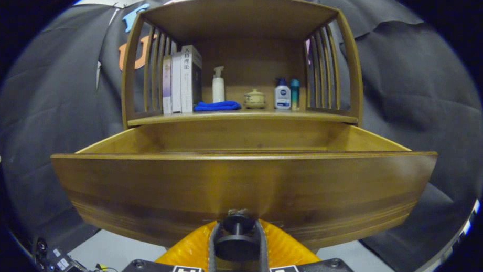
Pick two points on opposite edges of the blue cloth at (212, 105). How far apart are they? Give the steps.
Physical span ≈ 14.6 cm
Edge pixels: (194, 106), (240, 105)
Span in the image = sqrt((240 - 194)^2 + (106 - 105)^2) = 46 px
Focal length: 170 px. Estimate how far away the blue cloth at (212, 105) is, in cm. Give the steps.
Depth = focal length * physical span / span in the image = 170 * 14.6 / 46 = 54.0 cm
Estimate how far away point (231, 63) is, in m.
0.581
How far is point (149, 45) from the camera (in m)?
0.344
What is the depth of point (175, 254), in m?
0.082
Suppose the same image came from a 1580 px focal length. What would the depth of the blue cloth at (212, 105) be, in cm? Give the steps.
Depth = focal length * physical span / span in the image = 1580 * 14.6 / 46 = 501.5 cm
